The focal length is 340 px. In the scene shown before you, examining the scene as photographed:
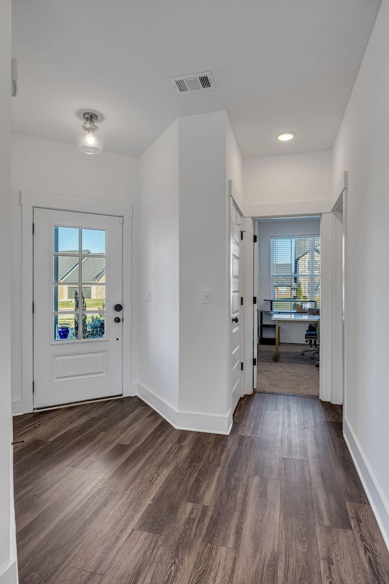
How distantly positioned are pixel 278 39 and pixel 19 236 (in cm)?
265

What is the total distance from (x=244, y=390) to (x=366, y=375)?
76.3 inches

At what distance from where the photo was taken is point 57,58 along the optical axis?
2.19 m

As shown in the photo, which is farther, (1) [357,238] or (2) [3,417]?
(1) [357,238]

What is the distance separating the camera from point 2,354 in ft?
4.19

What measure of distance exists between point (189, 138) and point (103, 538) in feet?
9.23

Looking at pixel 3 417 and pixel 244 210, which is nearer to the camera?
pixel 3 417

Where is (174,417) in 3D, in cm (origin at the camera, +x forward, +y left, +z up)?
(296, 17, -109)

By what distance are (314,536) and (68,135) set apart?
3.59m

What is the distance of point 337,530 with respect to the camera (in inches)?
66.9

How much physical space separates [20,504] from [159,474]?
31.4 inches

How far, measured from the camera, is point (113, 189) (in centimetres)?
368

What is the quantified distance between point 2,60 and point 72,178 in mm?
2305

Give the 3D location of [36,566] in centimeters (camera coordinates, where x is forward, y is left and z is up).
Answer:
(147, 68, -117)

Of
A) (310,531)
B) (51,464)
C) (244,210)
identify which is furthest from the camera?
(244,210)

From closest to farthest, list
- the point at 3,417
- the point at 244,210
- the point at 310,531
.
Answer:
the point at 3,417 < the point at 310,531 < the point at 244,210

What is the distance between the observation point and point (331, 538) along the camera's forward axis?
5.40ft

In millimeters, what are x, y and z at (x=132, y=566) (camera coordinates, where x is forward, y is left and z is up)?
(1475, 265, -1181)

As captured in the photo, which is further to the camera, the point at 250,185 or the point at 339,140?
the point at 250,185

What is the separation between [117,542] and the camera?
5.30 feet

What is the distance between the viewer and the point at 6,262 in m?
1.30

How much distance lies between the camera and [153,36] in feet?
6.55

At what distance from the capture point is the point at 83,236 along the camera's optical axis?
3549mm
